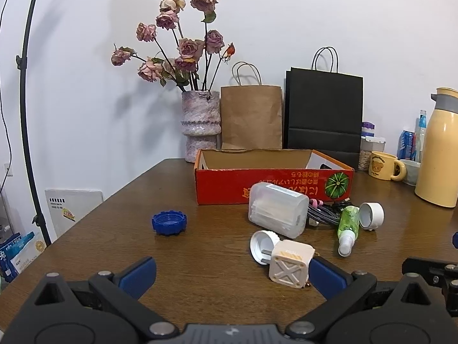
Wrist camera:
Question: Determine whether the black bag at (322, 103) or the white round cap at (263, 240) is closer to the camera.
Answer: white round cap

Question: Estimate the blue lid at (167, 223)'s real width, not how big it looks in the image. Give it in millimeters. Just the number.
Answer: 53

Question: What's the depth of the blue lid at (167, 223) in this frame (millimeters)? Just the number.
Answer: 347

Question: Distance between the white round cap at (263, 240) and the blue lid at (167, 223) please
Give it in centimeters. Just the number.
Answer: 14.7

